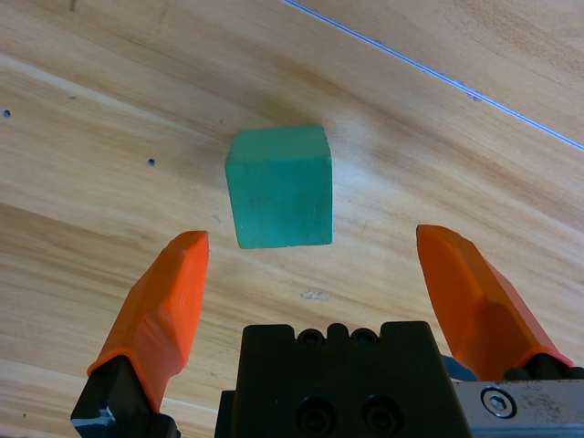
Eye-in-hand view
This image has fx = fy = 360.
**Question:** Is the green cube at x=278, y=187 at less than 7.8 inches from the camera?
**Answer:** Yes.

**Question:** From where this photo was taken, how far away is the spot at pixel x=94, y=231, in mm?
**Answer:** 199 millimeters.

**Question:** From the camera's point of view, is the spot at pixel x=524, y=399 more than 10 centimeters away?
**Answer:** No.

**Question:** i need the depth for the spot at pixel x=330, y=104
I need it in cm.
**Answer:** 16.3 centimeters.

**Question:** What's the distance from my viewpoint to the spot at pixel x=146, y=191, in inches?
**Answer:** 7.3 inches.

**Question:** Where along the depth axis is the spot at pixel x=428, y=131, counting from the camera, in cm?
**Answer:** 16.9 centimeters.

